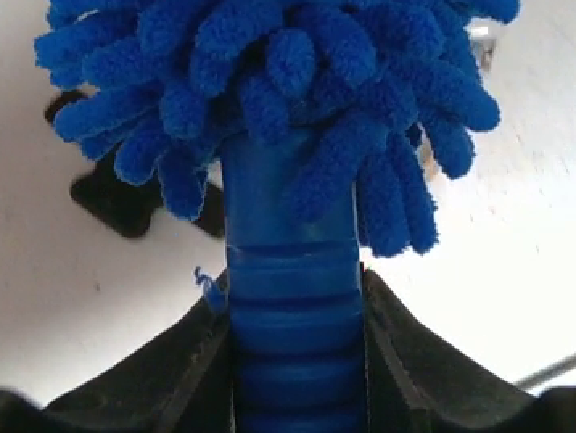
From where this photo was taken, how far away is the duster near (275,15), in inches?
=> 4 inches
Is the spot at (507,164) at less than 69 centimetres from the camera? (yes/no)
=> yes
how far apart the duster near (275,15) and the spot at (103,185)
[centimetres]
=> 20 centimetres
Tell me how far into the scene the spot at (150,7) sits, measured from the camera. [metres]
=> 0.10 metres
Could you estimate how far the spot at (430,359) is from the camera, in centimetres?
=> 9 centimetres
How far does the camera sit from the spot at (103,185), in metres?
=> 0.28 metres
